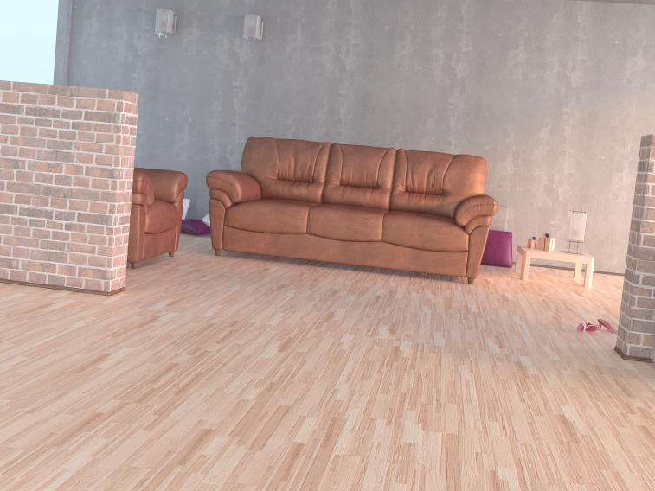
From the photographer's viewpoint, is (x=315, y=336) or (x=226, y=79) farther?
(x=226, y=79)

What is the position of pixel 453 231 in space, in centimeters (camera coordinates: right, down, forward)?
(92, -10, 556)

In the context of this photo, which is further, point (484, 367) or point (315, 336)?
point (315, 336)

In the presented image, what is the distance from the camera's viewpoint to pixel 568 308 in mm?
4962

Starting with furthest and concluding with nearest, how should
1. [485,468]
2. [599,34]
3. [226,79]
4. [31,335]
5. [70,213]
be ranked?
[226,79]
[599,34]
[70,213]
[31,335]
[485,468]

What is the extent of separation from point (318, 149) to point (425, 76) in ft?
4.80

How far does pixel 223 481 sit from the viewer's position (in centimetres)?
188

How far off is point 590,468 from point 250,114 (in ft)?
19.1

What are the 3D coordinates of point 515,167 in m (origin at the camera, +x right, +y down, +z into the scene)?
(1.76, -0.73, 7.16)

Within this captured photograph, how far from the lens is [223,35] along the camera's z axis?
7.45m

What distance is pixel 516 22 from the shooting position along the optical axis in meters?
7.03

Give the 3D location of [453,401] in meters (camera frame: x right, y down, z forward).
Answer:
(0.44, 0.54, 2.70)

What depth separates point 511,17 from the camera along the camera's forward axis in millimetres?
7034

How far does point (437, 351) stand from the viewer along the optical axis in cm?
343

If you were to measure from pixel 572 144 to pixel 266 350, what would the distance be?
4835 mm

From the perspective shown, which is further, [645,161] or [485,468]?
[645,161]

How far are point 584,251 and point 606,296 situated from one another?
1.57 metres

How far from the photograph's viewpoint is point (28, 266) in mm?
4031

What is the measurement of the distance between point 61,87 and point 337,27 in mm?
3890

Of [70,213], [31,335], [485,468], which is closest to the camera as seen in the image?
[485,468]

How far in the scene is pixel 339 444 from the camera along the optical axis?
2.19 m

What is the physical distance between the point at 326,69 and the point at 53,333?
482 centimetres

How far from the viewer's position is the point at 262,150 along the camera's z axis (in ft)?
21.3
